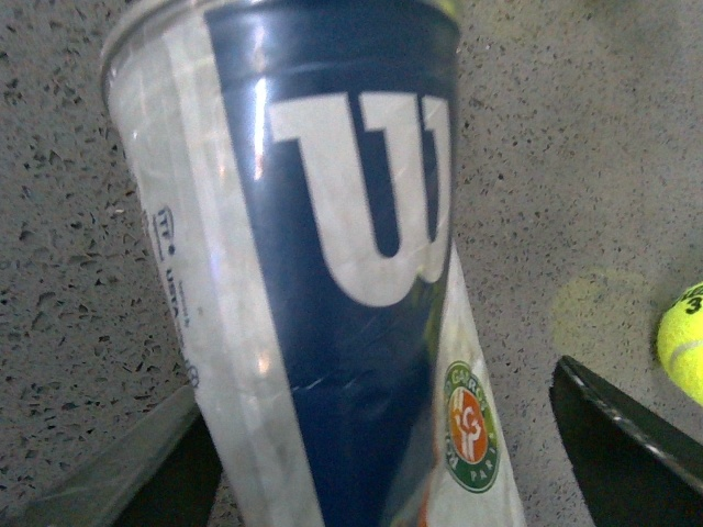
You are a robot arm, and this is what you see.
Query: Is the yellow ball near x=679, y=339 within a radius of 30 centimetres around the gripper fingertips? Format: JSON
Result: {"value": true}
